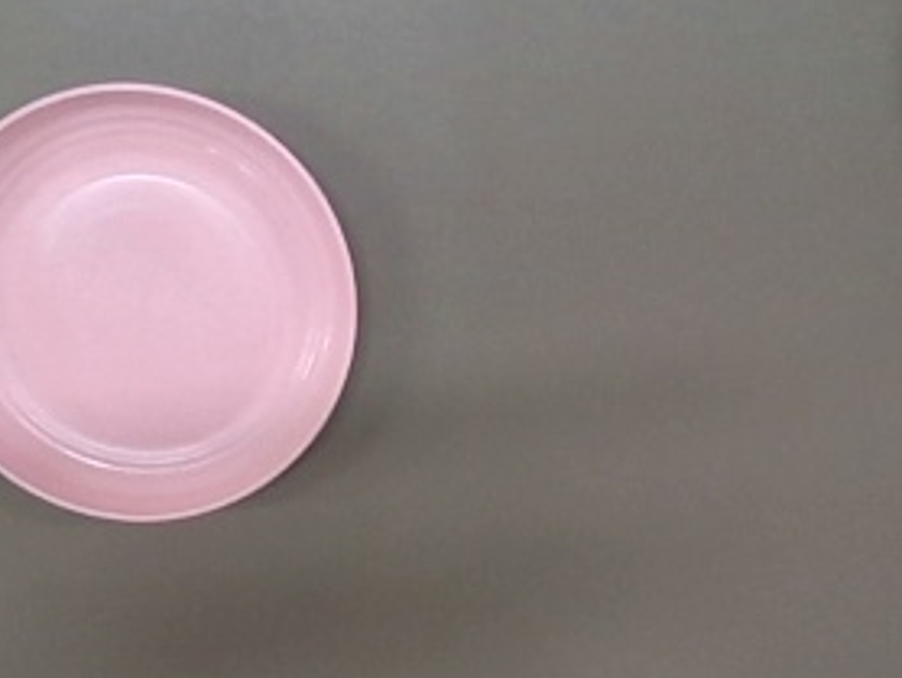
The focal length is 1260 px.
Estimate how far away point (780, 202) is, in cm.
59.2
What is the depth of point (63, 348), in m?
0.587
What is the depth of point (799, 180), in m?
0.590
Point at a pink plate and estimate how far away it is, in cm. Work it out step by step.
Location: (137, 303)
Edge pixels: (134, 85), (134, 520)
Size in pixels = 520 − 85 = 435 px
True size ≈ 19.7 cm
Depth = focal length × true size ÷ size in pixels = 1260 × 19.7 ÷ 435 = 57.1 cm
